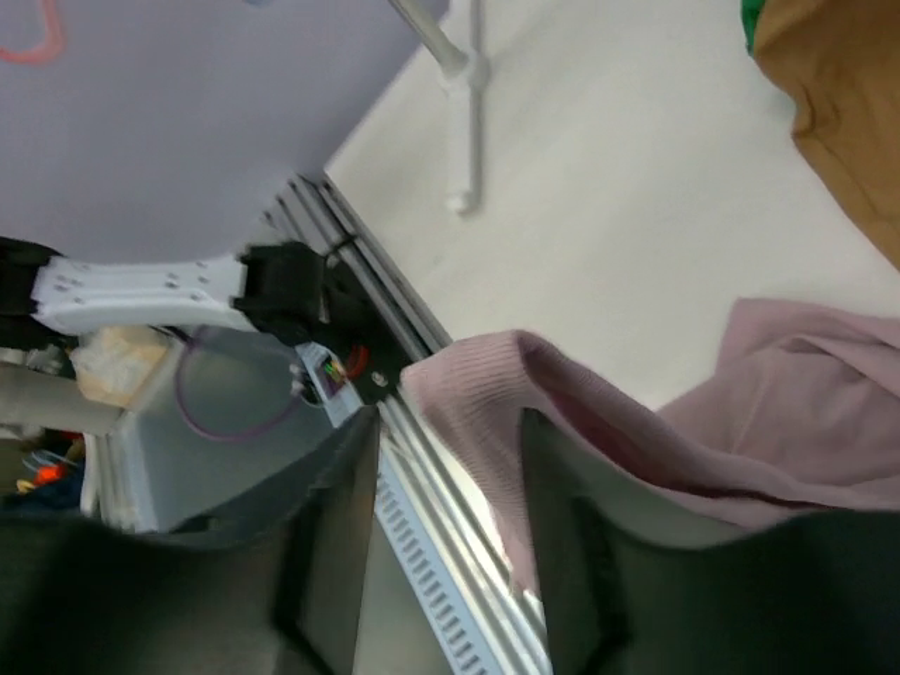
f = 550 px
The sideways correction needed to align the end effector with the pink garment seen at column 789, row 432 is 0.206 m to the right.
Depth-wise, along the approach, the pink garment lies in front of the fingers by 0.091 m.
